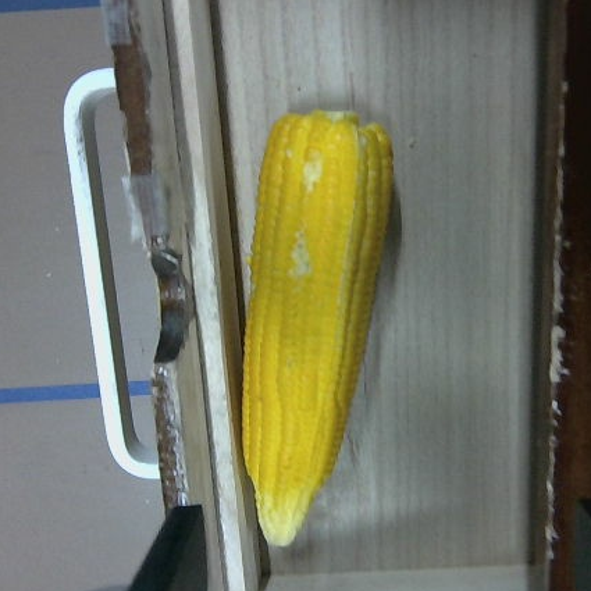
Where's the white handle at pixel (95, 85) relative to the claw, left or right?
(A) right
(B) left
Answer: B
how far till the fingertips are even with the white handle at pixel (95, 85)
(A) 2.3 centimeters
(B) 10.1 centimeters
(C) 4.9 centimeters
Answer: B
